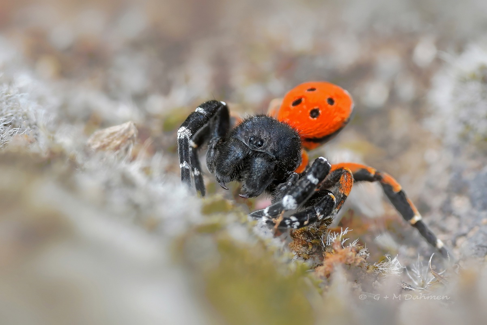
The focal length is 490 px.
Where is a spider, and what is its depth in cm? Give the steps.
Location: (286, 157)
Edges: (181, 126), (446, 249)
Span in pixels = √((446 − 181)² + (249 − 126)²) = 292 px
Real span ≈ 1.5 cm
Depth = focal length × real span ÷ span in pixels = 490 × 1.5 ÷ 292 = 2.5 cm
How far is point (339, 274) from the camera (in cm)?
2.3
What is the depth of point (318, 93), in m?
0.030
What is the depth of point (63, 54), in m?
0.037
